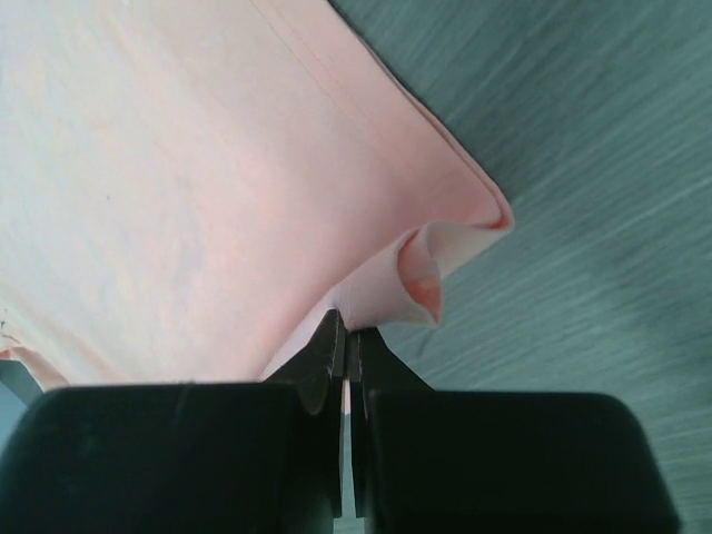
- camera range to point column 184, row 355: 0.351 m
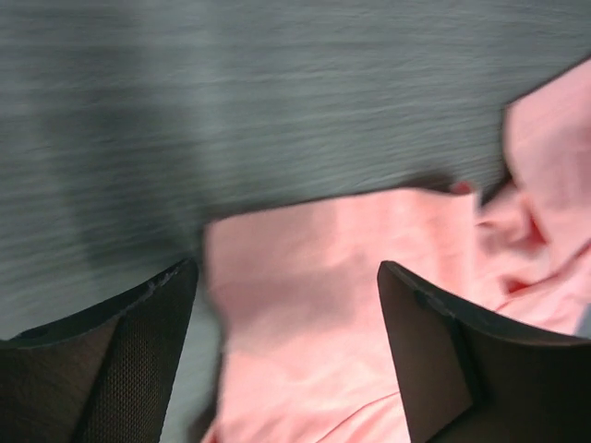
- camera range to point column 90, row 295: 0.135 m
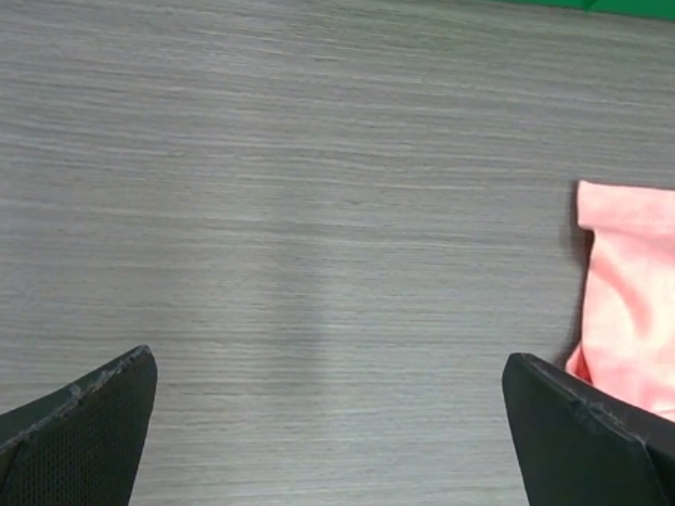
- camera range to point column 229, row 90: 0.357 m
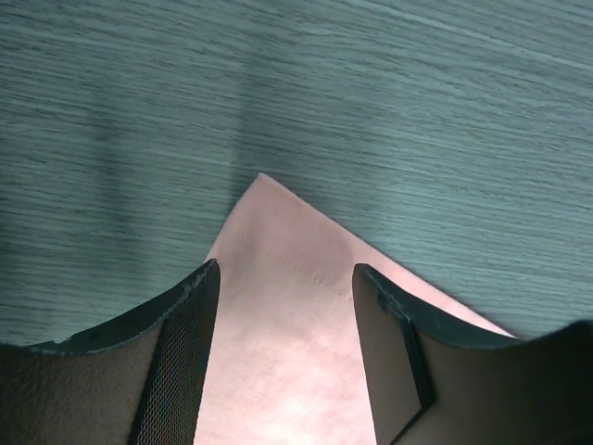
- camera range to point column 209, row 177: 0.149 m
